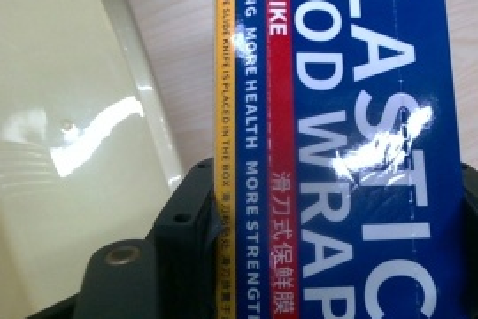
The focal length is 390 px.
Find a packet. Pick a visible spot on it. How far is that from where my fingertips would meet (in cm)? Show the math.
Where the fingertips would meet: at (323, 185), depth ≈ 11.4 cm
Packet: at (339, 169), depth ≈ 8.5 cm
Forward = object depth − fingertip depth = 8.5 − 11.4 = -2.9 cm
Right of the fingertips ≈ 0.1 cm
Down from the fingertips ≈ -0.5 cm
Distance = √(forward² + right² + down²) = √((-2.9)² + 0.1² + (-0.5)²) = 2.9 cm
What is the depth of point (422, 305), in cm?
8.1
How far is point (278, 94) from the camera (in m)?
0.088
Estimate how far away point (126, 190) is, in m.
0.322
